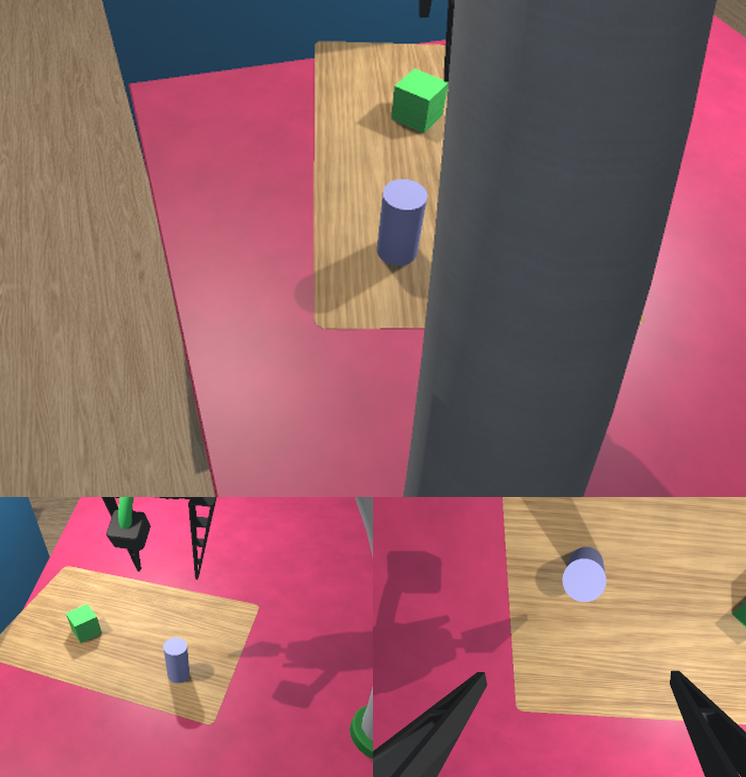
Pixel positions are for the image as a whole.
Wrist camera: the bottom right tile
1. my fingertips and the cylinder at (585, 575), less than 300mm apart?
Yes
